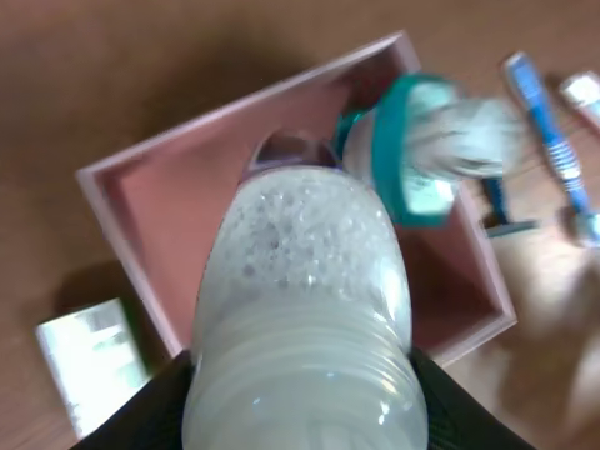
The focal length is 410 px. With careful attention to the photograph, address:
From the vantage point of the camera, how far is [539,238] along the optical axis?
1.201 feet

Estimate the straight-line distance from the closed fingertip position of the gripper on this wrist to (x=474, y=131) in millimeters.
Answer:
113

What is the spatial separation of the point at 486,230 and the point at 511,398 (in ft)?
0.524

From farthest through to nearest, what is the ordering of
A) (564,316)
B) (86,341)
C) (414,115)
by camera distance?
(564,316) → (86,341) → (414,115)

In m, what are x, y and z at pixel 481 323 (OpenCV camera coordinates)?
(0.119, 0.064, 0.263)

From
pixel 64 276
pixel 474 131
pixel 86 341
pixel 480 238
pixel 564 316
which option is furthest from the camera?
pixel 564 316

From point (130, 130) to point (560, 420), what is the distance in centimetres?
46.2

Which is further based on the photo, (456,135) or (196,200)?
(196,200)

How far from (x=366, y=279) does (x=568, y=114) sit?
380 mm

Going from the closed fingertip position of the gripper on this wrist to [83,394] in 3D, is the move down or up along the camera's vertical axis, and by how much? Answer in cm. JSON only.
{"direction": "down", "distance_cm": 8.2}

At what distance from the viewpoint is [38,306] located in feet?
0.968

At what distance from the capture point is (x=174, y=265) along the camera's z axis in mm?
308

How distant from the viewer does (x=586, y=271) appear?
14.83 inches

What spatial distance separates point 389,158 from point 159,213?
187mm

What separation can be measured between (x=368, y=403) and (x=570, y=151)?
396mm

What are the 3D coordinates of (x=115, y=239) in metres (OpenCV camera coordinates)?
(-0.100, 0.008, 0.220)

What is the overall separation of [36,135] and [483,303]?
13.17 inches

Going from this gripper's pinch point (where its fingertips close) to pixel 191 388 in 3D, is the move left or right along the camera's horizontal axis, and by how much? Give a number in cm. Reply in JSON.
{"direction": "left", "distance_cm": 2.0}

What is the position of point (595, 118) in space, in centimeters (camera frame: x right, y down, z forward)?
(26.1, -9.4, 35.1)

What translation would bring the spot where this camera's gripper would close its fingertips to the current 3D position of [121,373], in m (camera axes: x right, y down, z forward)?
(-0.123, 0.068, 0.184)

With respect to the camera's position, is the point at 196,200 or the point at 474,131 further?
the point at 196,200

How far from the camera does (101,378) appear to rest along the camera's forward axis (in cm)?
27.7

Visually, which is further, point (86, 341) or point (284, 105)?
point (284, 105)

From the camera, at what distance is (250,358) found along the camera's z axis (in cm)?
6.7

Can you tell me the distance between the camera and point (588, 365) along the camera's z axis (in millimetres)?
383

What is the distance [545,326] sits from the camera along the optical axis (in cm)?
37.2

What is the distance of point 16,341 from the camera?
0.964ft
